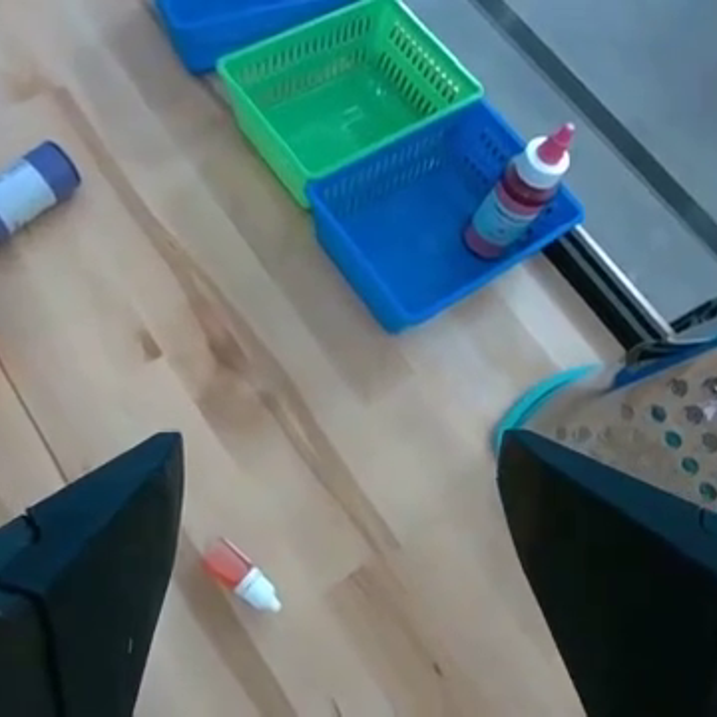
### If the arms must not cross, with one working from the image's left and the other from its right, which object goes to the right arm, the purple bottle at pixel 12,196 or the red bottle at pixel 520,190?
the red bottle

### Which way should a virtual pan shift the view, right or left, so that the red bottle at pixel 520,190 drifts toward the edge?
left

